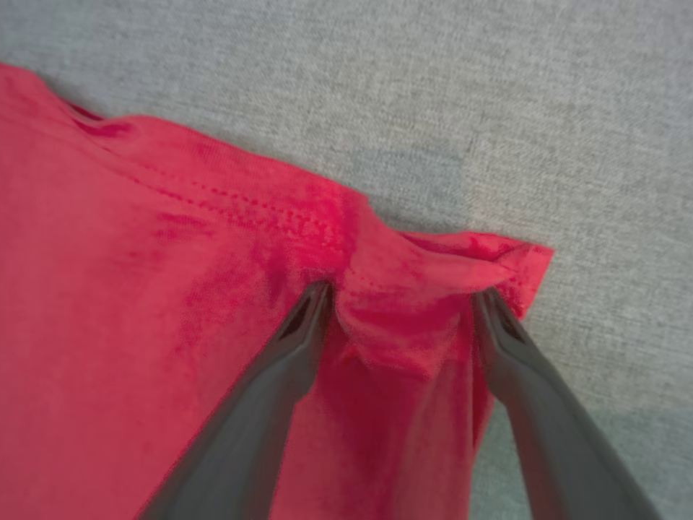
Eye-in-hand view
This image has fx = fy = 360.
> What distance separates pixel (546, 341) from the camera?
[1] 3.9 inches
[2] 7.7 inches
1
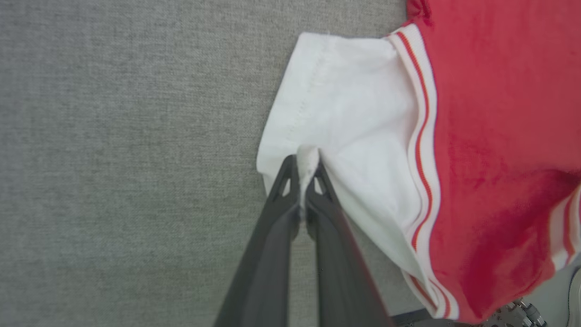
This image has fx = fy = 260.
> What distance separates the white sleeve @ (347, 116) from the camera?
[1] 22.8 inches
[2] 48.2 inches
[3] 5.1 inches
[4] 10.7 inches
3
